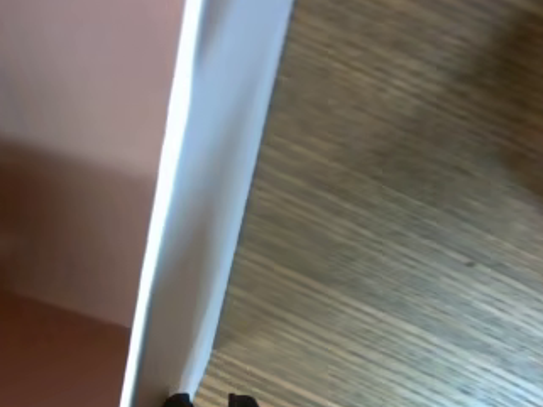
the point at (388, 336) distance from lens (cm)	16.2
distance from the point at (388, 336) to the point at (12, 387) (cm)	10.4
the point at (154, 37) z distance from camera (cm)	14.0
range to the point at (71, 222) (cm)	16.0
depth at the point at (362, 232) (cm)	15.3
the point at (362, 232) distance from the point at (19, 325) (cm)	10.4
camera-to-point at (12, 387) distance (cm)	13.3
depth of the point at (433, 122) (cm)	14.2
